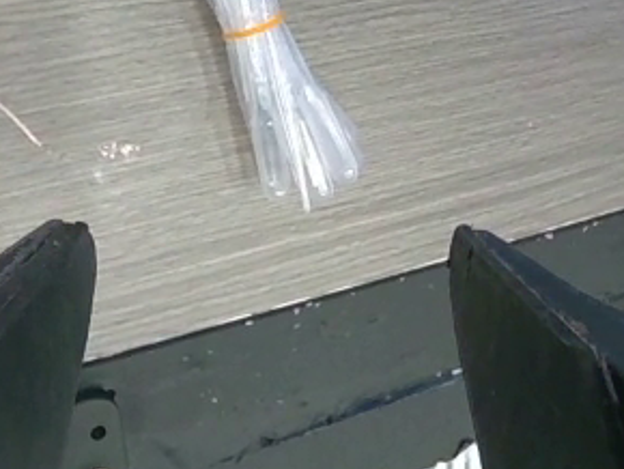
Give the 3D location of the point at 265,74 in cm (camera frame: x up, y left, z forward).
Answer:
(6.1, 1.8, 31.5)

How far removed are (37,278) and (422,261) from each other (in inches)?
11.98

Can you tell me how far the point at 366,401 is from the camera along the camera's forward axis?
16.27 inches

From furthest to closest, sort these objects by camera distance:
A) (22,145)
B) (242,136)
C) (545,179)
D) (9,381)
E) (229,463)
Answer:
(545,179)
(229,463)
(242,136)
(22,145)
(9,381)

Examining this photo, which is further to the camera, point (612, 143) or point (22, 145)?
point (612, 143)

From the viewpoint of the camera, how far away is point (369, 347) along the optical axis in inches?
15.94

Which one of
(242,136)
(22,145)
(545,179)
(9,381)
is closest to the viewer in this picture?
(9,381)

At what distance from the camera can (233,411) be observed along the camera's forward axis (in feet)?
1.245

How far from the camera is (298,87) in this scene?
1.048 ft

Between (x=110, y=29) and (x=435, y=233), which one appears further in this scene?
(x=435, y=233)

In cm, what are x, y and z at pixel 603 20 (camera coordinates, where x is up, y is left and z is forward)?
(10.7, -14.6, 41.6)

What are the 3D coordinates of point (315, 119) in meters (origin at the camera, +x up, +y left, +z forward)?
(0.045, -0.001, 0.325)

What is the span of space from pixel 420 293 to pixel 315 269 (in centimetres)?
6.0

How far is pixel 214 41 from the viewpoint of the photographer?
330mm

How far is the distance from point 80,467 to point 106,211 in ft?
0.347

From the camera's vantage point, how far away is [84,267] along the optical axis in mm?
143

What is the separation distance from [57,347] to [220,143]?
22.4 cm

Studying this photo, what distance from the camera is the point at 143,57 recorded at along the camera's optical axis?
1.044 feet

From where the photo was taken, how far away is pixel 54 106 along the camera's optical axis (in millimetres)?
309

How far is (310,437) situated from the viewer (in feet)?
1.314

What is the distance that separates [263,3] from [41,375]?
8.48 inches

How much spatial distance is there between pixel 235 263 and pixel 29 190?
9.2cm
